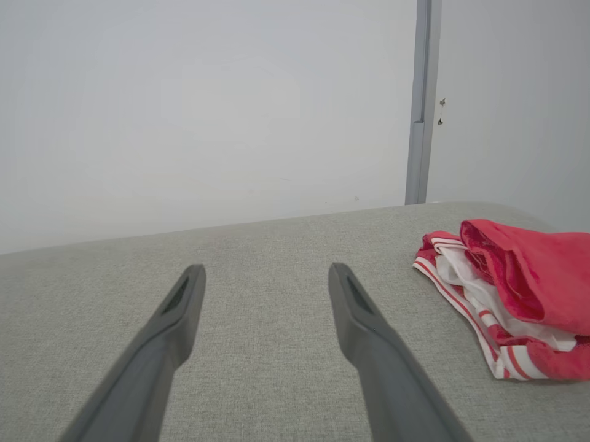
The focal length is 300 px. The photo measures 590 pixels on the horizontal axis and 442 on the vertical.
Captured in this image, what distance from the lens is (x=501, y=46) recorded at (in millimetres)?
629

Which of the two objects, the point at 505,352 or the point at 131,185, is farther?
the point at 131,185

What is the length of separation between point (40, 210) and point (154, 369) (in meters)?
0.803

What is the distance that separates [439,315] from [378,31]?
0.497 metres

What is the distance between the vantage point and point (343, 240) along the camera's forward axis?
40.4cm

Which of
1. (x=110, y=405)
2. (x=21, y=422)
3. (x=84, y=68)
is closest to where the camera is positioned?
(x=110, y=405)

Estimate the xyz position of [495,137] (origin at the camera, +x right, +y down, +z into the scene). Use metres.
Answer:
(0.439, -0.184, 0.718)

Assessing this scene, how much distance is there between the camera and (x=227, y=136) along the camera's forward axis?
0.607m

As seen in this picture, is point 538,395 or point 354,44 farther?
point 354,44

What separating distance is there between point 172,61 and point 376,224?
464mm

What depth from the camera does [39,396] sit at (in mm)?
228

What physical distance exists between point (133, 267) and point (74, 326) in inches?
4.08

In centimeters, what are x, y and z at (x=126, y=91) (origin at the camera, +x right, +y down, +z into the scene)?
(-32.6, -25.1, 55.3)

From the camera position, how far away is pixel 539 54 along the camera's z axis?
0.642m

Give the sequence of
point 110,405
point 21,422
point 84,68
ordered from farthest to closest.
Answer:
point 84,68, point 21,422, point 110,405

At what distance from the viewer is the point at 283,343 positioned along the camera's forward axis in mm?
260

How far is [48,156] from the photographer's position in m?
0.593

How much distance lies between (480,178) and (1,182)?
3.626 feet

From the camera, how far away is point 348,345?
8.5 cm

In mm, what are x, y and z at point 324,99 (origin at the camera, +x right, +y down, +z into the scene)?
(54, -233, 592)

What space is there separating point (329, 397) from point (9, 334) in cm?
34.1

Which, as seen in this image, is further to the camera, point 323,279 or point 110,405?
point 323,279

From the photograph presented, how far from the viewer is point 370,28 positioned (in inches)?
21.50
